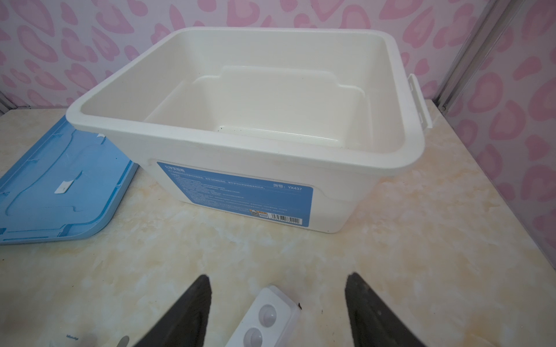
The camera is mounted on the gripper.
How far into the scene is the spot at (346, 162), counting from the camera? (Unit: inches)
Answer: 5.2
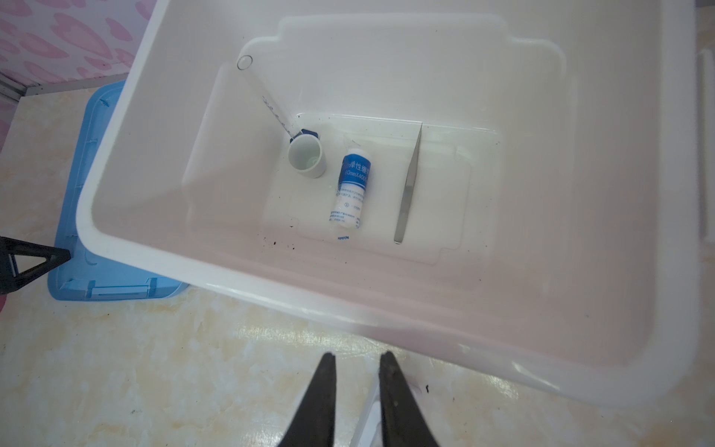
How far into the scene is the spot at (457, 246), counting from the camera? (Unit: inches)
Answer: 10.7
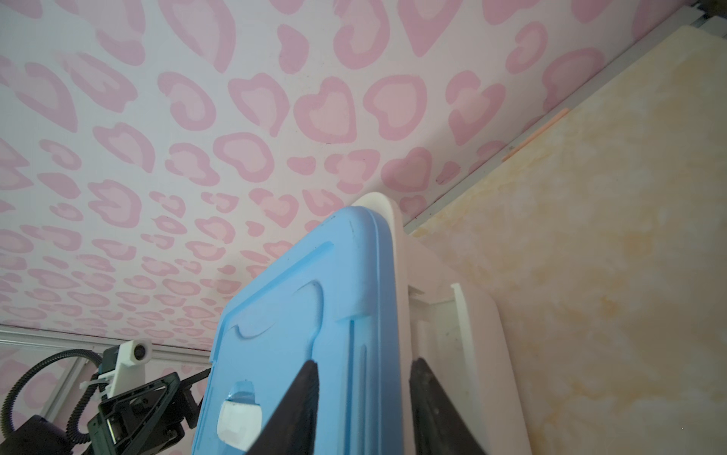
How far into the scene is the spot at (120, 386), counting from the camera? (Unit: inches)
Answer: 12.9
